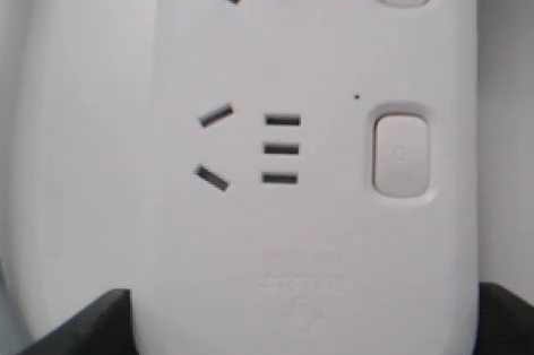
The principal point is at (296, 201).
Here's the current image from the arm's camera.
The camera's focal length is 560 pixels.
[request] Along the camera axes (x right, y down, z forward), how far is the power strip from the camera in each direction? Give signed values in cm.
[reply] (0.2, 1.4, 10.9)
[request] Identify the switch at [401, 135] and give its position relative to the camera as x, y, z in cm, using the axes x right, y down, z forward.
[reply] (2.1, -1.3, 11.4)
